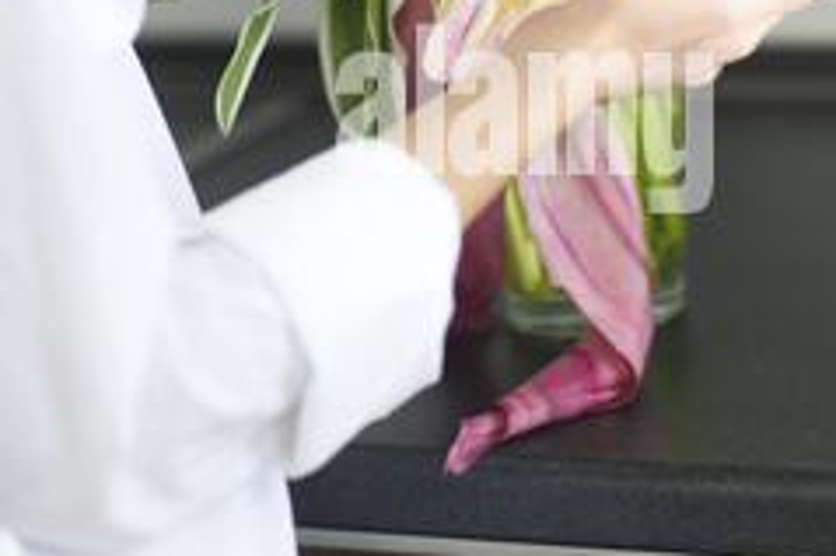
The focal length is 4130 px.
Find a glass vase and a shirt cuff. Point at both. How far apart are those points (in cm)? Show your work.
Glass vase: at (655, 211), depth ≈ 223.0 cm
Shirt cuff: at (355, 281), depth ≈ 171.9 cm
Difference across the image ≈ 14.3 cm
Depth difference = 223.0 - 171.9 = 51.1 cm
Total distance = √(difference across the image² + depth difference²) = √(14.3² + 51.1²) = 53.1 cm
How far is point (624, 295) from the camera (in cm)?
212.6
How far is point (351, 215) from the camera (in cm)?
173.5
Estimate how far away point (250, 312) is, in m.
1.70
